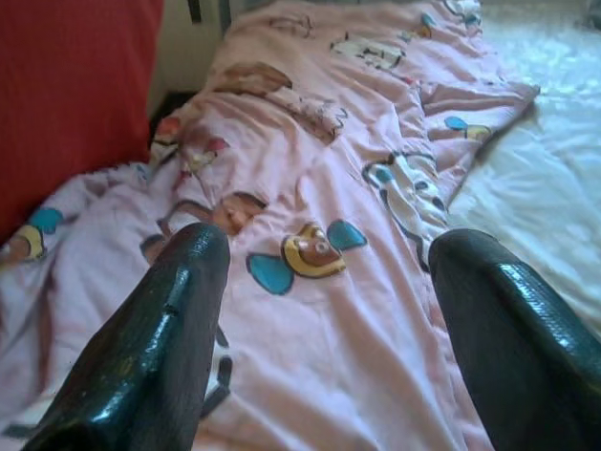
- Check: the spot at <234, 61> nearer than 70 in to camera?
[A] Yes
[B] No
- A
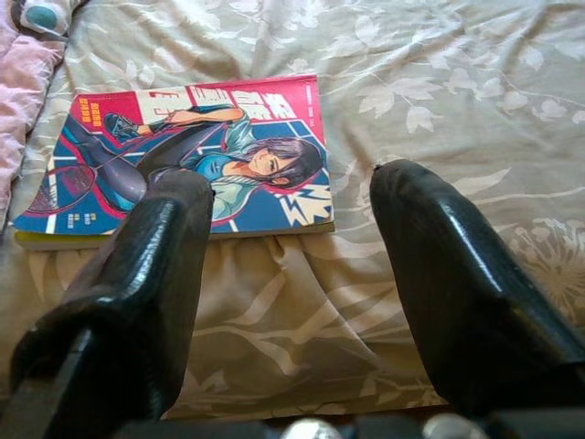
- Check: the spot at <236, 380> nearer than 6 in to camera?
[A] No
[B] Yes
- A
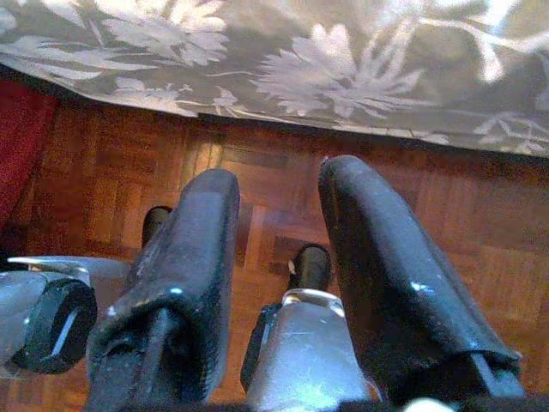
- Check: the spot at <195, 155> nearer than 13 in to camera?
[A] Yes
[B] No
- B
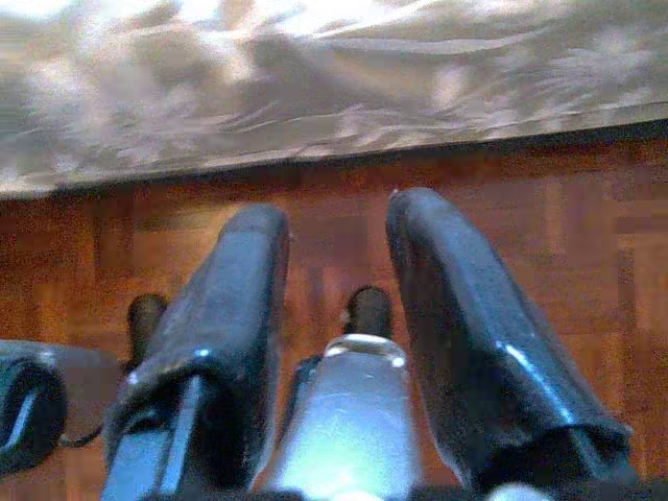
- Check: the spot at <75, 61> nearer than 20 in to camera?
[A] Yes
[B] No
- A
